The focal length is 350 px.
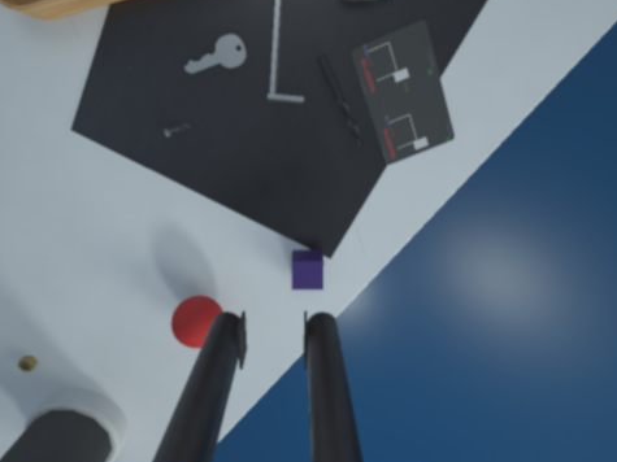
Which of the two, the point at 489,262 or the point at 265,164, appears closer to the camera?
the point at 265,164

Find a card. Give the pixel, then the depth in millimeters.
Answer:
(404, 92), 257 millimeters

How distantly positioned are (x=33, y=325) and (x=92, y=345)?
0.054 meters

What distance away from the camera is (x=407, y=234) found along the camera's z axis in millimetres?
293

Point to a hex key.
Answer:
(276,56)

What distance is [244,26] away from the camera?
0.241 metres

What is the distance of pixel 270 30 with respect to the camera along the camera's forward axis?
0.796 feet

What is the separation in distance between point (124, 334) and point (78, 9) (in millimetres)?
257

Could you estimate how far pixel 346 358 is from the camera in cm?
116.4

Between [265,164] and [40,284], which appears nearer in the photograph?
[265,164]

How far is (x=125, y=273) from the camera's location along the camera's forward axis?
11.75 inches

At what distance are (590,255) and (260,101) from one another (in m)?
1.200

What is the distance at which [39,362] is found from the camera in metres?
0.325

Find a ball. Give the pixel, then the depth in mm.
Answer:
[194, 319], 270 mm

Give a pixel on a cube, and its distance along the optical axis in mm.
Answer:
(307,270), 273 mm

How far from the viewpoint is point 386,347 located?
115.3cm

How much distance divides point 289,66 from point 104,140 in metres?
0.149

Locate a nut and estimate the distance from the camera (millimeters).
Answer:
(27, 364), 325 millimeters

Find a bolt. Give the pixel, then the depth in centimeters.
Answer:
[174,130], 25.8 centimeters

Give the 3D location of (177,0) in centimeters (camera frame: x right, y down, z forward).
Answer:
(-8.8, -15.5, 23.6)

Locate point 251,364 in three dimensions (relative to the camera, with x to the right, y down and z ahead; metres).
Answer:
(-0.054, 0.126, 0.331)

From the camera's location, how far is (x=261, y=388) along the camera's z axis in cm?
34.0

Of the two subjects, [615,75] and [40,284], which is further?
[615,75]
